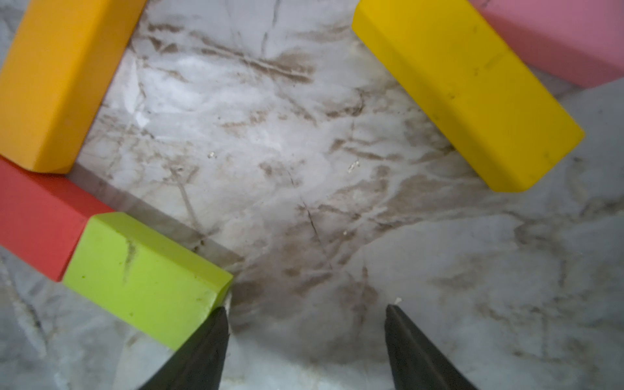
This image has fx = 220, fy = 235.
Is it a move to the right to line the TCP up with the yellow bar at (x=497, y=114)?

Yep

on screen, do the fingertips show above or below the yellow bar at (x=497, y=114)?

The fingertips appear below the yellow bar at (x=497, y=114) in the camera image.

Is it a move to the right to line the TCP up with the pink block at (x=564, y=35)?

Yep

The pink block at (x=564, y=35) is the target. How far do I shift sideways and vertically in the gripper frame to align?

Move the gripper 9.1 centimeters right and 10.0 centimeters up.

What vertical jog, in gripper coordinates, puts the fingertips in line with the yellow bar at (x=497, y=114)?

In the end effector's frame, the vertical correction needed to align with the yellow bar at (x=497, y=114) is 7.6 centimeters up.

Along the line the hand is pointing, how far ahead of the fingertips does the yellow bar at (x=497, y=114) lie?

2.1 centimeters or so.

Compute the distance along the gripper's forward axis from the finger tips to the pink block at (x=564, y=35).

Close to 3.1 centimeters.

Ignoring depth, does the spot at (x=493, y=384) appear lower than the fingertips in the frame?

Yep.

